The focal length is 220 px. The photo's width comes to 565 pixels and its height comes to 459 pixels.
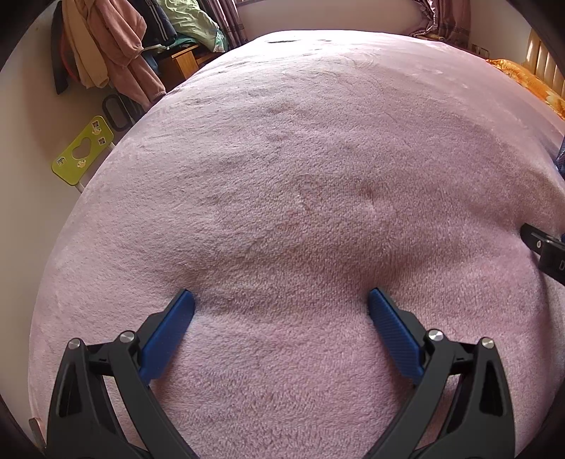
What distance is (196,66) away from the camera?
0.905 meters

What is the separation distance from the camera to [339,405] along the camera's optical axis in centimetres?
6.4

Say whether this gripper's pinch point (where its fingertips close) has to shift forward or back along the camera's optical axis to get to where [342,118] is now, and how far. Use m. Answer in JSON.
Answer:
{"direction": "forward", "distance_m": 0.020}

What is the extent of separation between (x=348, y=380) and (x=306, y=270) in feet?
0.175

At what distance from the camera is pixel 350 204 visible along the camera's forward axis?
111 mm

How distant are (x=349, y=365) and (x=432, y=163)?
0.133m

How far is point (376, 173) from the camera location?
11.8 centimetres

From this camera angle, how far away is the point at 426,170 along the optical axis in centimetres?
11.4

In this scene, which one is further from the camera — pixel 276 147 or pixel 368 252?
pixel 276 147

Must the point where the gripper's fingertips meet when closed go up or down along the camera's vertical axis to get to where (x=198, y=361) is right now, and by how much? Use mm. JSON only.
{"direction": "down", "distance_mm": 23}

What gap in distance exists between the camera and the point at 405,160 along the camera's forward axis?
0.120 m

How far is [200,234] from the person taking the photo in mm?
113

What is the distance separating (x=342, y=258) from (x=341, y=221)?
0.065ft

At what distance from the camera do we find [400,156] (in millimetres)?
122

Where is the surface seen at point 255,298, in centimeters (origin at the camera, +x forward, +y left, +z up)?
(9.3, 1.1, -3.0)

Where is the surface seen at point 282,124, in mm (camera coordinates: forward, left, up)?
(154, -1, 84)

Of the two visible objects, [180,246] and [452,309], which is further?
[180,246]

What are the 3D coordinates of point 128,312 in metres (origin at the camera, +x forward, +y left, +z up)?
(0.093, 0.085, -0.045)

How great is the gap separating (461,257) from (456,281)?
0.046 ft

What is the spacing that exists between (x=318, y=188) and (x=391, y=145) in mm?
67

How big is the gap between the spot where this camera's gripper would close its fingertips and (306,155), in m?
0.085

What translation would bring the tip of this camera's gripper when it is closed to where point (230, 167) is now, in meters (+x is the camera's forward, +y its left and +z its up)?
(0.006, 0.033, 0.077)

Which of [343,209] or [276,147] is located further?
[276,147]

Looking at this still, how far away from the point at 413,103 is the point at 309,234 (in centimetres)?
18.4

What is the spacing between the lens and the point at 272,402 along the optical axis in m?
0.068

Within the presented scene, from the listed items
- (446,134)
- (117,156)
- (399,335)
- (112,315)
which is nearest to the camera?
(399,335)

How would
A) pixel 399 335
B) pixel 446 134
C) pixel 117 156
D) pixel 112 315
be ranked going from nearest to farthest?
pixel 399 335 < pixel 112 315 < pixel 446 134 < pixel 117 156
